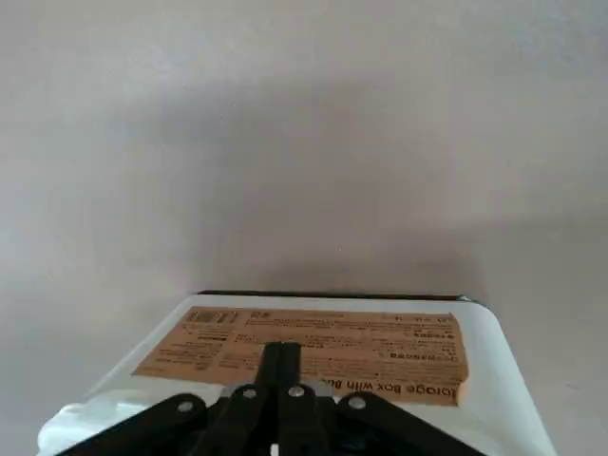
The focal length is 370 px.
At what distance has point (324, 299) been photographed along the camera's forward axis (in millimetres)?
218

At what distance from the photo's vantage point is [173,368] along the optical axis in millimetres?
168

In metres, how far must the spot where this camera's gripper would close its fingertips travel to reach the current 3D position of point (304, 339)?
0.026

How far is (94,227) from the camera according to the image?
0.249 meters

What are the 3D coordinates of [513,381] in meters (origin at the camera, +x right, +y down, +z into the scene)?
(0.085, 0.062, 0.149)

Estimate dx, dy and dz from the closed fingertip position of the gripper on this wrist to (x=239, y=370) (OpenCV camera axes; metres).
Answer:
(-0.020, 0.008, 0.007)

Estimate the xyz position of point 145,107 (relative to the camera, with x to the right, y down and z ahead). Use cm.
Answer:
(-8.9, -6.8, 20.5)

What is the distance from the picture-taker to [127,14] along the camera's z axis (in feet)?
0.609

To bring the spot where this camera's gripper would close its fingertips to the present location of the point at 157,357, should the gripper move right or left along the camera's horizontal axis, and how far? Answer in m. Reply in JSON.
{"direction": "left", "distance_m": 0.063}

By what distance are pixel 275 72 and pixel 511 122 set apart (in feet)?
0.371

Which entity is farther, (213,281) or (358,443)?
(213,281)

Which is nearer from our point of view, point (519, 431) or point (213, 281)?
point (519, 431)

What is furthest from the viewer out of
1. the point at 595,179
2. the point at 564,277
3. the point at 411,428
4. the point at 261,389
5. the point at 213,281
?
the point at 213,281

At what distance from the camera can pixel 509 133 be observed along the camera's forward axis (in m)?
0.168

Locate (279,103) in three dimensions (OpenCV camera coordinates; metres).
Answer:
(-0.013, -0.064, 0.187)

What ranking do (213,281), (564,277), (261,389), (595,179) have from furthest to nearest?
(213,281), (564,277), (595,179), (261,389)

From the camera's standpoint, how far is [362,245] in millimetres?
210

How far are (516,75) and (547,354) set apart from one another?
6.18 inches

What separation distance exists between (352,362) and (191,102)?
0.156 metres

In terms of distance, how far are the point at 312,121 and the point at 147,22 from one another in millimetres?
97

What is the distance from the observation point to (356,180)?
0.195 metres

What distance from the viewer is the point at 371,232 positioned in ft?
0.673

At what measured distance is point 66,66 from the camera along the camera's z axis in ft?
0.672

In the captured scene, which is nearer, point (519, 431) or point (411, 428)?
point (411, 428)

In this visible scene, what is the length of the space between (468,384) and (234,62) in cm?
18.0

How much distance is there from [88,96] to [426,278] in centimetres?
21.9

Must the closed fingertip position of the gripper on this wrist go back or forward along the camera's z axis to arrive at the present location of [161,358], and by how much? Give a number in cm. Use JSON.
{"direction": "forward", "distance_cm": 2.0}
